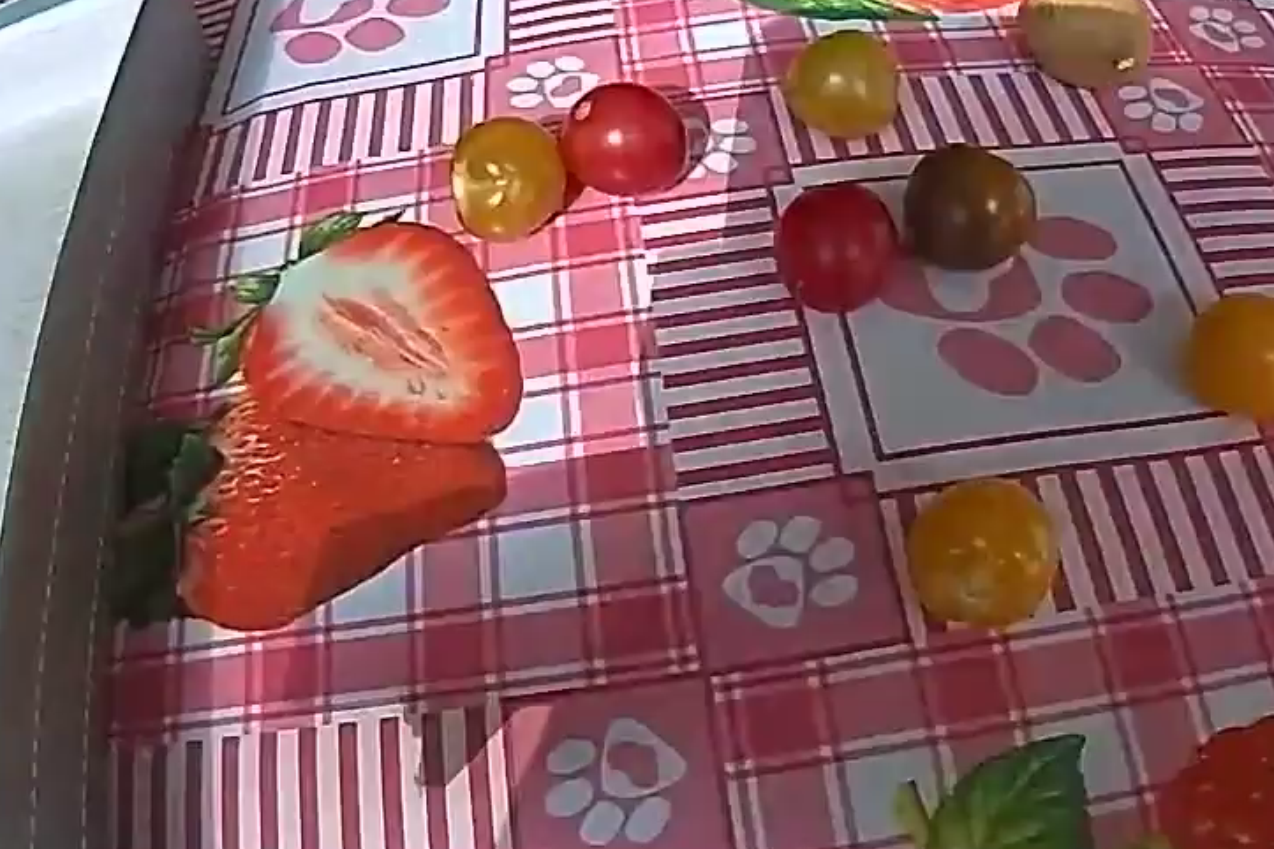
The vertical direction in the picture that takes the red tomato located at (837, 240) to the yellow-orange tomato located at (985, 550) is down.
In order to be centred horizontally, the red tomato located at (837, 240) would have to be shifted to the left.
